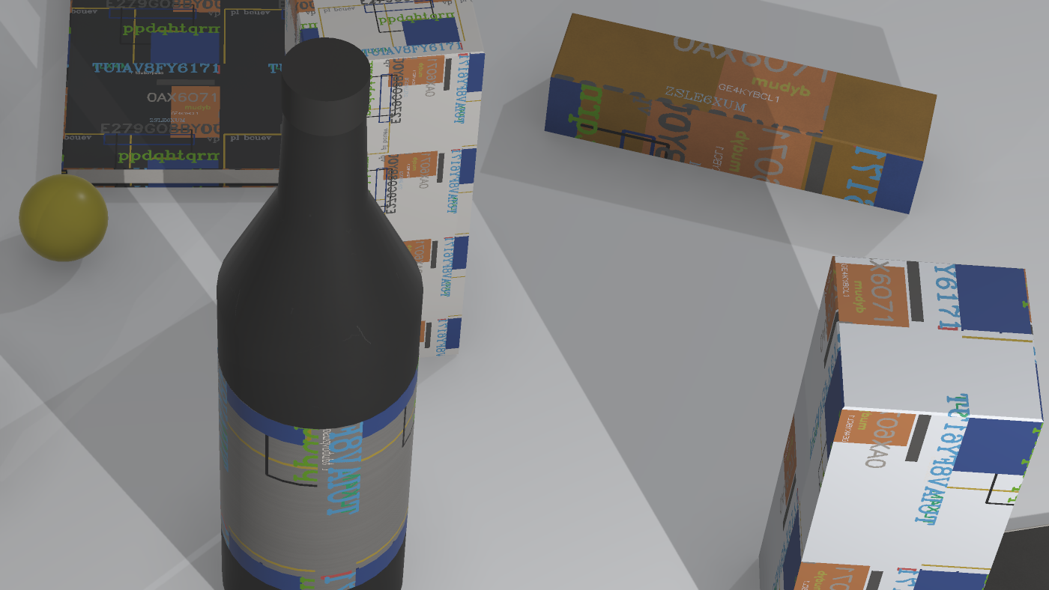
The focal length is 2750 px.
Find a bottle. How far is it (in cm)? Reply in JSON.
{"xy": [318, 354], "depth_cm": 98.7}
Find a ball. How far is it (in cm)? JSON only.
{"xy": [63, 218], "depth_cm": 122.5}
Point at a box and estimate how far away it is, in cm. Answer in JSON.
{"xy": [906, 430], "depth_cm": 98.8}
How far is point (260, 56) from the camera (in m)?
1.327
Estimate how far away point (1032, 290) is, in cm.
128.6
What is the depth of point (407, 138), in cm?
111.9
